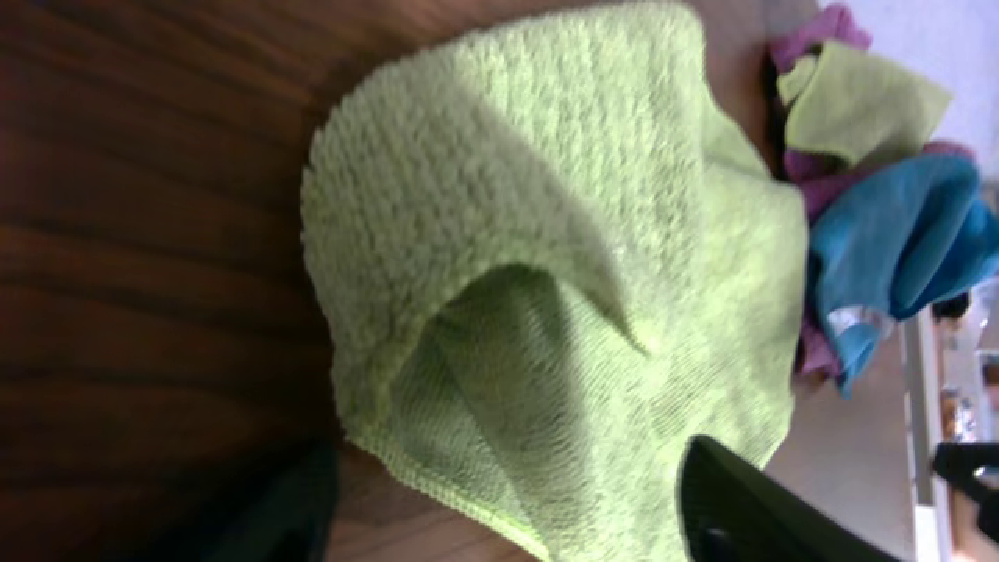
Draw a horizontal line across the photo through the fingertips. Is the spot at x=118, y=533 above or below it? below
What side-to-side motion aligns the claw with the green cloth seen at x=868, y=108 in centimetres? right by 23.0 cm
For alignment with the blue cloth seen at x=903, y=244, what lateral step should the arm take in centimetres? right by 25.8 cm
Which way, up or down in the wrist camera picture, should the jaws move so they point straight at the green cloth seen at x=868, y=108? up
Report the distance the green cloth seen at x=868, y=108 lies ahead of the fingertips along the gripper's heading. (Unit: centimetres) 26.1 cm
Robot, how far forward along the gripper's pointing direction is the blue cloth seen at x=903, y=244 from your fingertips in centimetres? 23.1 cm
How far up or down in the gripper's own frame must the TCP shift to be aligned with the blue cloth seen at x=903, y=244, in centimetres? down by 4.8 cm
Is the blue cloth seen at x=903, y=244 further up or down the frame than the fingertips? up
